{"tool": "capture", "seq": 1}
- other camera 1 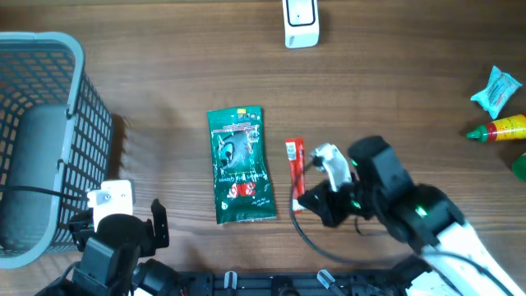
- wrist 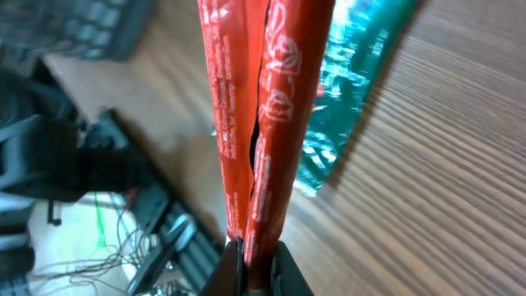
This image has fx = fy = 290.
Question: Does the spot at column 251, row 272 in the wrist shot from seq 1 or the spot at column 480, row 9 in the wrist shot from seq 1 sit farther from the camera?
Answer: the spot at column 480, row 9 in the wrist shot from seq 1

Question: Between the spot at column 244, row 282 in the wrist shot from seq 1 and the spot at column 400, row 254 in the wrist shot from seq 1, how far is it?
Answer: 187 mm

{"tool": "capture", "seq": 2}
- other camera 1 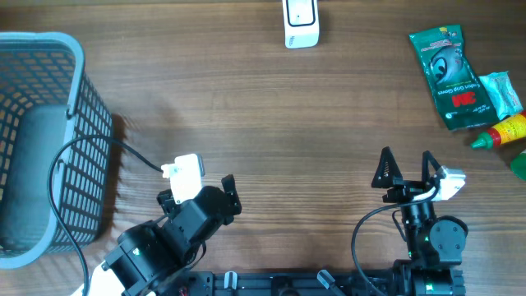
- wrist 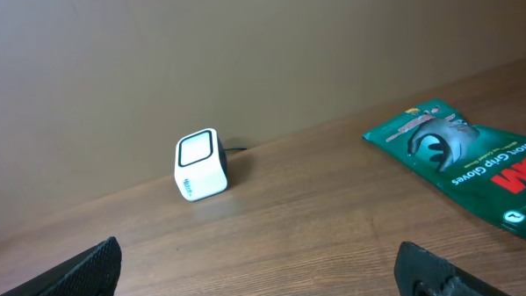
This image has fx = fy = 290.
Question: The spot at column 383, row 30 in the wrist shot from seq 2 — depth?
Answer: 543 mm

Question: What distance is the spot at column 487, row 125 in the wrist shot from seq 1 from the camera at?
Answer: 204 mm

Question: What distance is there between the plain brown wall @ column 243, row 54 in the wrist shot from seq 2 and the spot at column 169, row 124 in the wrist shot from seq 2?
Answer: 223 mm

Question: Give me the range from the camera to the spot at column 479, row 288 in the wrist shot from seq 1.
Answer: 196 mm

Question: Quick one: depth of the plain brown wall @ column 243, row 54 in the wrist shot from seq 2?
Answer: 563 mm

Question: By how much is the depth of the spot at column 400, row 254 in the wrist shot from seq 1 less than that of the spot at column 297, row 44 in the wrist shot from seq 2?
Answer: 331 mm

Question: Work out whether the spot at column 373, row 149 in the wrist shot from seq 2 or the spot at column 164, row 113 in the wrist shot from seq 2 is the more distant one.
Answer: the spot at column 164, row 113 in the wrist shot from seq 2

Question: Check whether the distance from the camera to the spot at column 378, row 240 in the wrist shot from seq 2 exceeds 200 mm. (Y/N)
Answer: Y

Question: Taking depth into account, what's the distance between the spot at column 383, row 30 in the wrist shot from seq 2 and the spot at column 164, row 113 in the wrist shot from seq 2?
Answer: 473 mm

